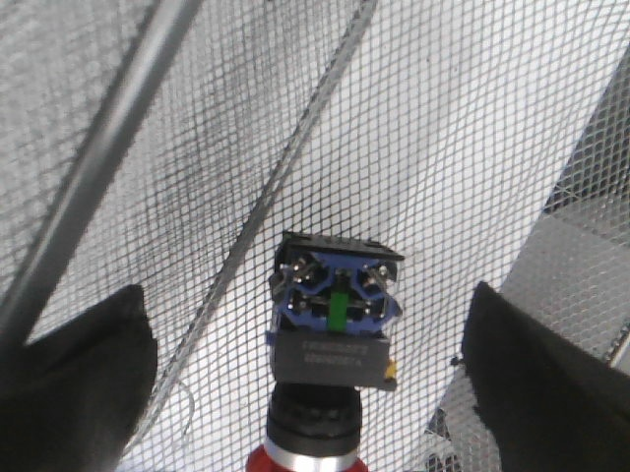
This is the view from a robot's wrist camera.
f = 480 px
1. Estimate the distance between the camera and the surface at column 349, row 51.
approximately 0.242 metres
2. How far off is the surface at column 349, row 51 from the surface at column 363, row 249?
approximately 0.135 metres
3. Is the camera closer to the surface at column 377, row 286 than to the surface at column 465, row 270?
yes
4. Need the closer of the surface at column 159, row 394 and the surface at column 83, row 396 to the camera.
the surface at column 83, row 396
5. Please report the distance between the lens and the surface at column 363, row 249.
approximately 0.143 metres
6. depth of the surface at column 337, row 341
approximately 0.134 metres
